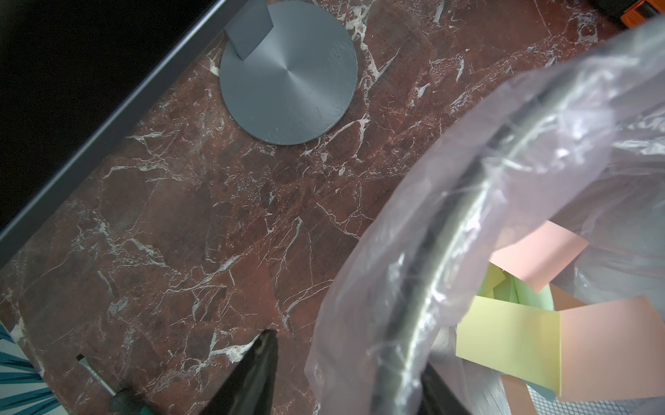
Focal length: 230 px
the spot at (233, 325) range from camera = 321 mm
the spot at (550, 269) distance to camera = 183 mm
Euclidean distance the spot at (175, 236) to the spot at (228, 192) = 95 mm
